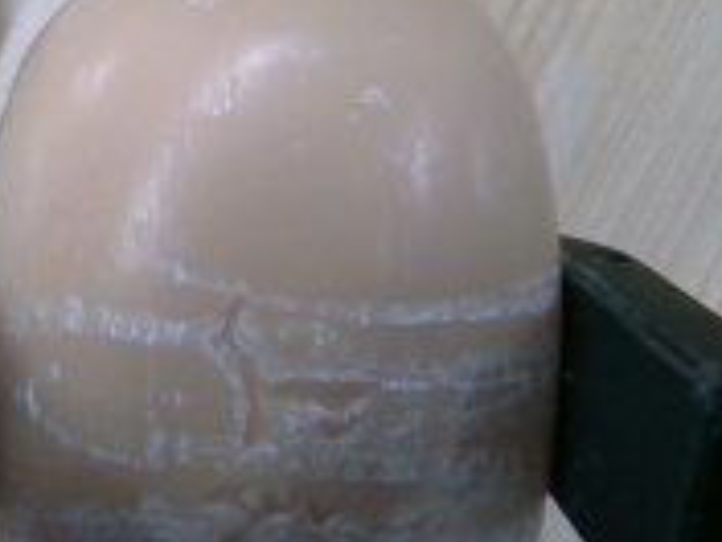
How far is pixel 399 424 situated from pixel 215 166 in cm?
2.4

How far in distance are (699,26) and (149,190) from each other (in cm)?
13.7

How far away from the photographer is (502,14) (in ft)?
0.550

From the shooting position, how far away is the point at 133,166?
0.062 metres

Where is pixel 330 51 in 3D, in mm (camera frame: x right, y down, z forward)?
(-3, -16, 66)

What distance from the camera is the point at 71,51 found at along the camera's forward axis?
0.066 m

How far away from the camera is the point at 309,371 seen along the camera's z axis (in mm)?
66

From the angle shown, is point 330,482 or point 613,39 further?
point 613,39

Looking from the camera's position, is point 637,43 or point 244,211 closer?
point 244,211

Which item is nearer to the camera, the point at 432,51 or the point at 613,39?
the point at 432,51

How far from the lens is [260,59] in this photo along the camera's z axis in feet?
0.210

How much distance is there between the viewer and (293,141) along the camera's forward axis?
0.064 meters

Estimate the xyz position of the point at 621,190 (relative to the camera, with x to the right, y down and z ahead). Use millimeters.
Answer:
(45, -14, 175)

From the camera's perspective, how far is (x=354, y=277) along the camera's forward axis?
65 millimetres

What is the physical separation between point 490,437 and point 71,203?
37mm

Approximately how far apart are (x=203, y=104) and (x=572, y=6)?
121 millimetres

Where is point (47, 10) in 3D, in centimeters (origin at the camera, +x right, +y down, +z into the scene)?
(-5.7, -4.8, 15.5)

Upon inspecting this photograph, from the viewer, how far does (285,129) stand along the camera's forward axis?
64mm

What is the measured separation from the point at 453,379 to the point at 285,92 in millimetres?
25

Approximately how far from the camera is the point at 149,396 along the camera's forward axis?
6.5cm
